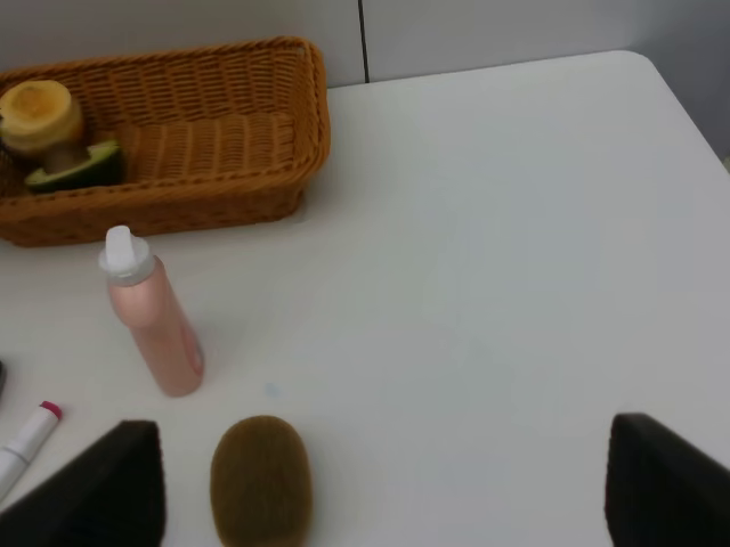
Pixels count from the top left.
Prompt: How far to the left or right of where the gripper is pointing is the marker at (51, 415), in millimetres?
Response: left 197

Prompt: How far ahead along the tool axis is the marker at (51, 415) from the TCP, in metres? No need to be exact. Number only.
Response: 0.27

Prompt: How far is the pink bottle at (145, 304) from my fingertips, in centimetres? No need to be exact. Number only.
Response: 28

